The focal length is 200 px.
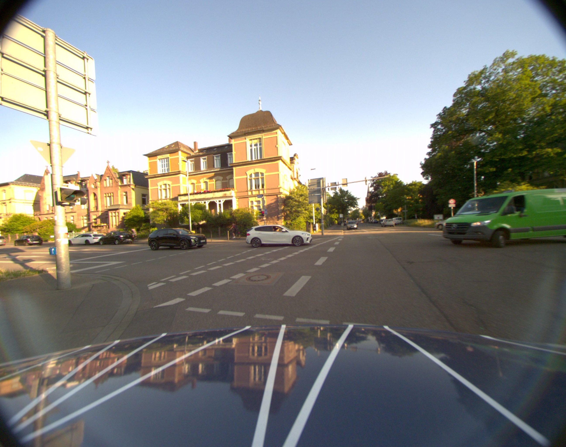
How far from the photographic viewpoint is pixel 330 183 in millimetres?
22123

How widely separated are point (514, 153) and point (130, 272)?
44628mm

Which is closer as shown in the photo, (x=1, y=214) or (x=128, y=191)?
(x=128, y=191)

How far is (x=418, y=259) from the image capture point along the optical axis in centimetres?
762

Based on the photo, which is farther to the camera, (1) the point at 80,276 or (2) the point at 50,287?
(1) the point at 80,276

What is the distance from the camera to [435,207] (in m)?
48.1

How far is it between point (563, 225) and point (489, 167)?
36681 millimetres

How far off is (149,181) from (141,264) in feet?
103

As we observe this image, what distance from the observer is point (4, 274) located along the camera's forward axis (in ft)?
26.6

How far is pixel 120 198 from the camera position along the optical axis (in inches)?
1512

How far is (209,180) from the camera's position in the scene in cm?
3292

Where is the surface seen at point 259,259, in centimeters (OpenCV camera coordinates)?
(-116, 156, 922)

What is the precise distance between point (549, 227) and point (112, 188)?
54.2m

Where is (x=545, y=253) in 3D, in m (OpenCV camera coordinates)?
(9.52, 1.00, 7.23)

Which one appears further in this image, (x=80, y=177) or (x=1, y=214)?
(x=1, y=214)

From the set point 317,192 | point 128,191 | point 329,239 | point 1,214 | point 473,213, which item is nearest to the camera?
point 473,213

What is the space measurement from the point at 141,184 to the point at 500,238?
4993cm

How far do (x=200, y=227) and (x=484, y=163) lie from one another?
49.2 meters

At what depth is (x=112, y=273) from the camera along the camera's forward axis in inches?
315

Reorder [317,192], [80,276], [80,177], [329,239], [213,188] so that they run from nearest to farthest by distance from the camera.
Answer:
[80,276], [329,239], [317,192], [213,188], [80,177]

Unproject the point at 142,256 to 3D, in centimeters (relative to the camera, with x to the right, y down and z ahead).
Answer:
(-887, 191, 1242)

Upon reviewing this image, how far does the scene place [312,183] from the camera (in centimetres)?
2298

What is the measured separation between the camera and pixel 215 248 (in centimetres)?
1492
